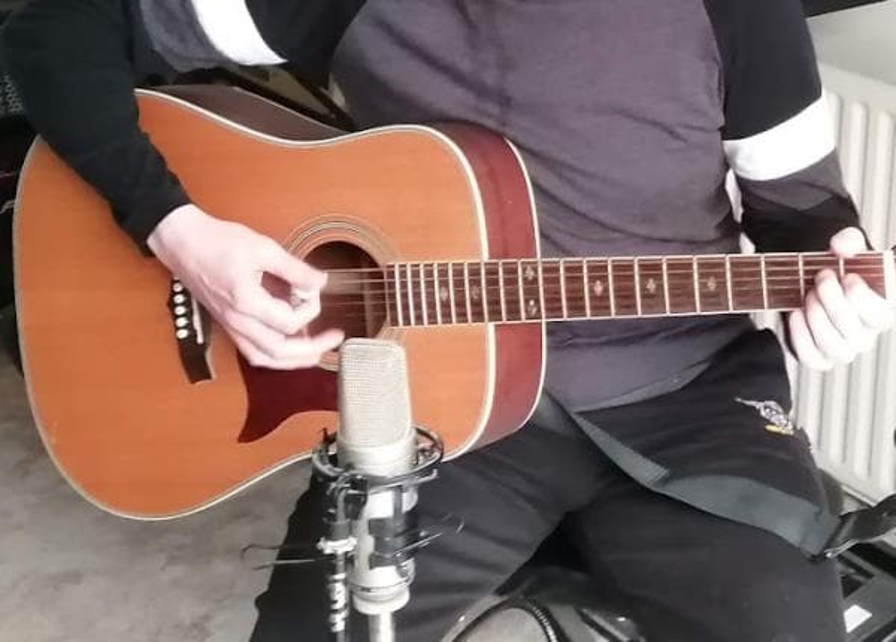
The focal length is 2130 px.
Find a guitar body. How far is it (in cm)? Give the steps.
Location: (324, 223)
Edges: (24, 366), (530, 214)
Size in the image = √((530 - 24)² + (366 - 214)²) = 528 px
Real size ≈ 46.7 cm
Distance = focal length × real size / size in the image = 2130 × 46.7 / 528 = 188.4 cm
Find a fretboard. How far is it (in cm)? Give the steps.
Location: (613, 288)
Edges: (384, 293), (890, 275)
Size in the image = √((890 - 384)² + (293 - 275)²) = 506 px
Real size ≈ 42.0 cm
Distance = focal length × real size / size in the image = 2130 × 42.0 / 506 = 176.8 cm
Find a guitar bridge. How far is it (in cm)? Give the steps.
Location: (190, 332)
Edges: (178, 279), (200, 379)
Size in the image = √((200 - 178)² + (379 - 279)²) = 102 px
Real size ≈ 9.1 cm
Distance = focal length × real size / size in the image = 2130 × 9.1 / 102 = 190.0 cm
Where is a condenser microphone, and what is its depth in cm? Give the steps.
Location: (384, 459)
Edges: (372, 339), (384, 638)
Size in the image = √((384 - 372)² + (638 - 339)²) = 299 px
Real size ≈ 20.2 cm
Distance = focal length × real size / size in the image = 2130 × 20.2 / 299 = 143.9 cm
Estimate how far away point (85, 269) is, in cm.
191.8
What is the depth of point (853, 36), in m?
2.22
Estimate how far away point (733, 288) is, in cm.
174.3
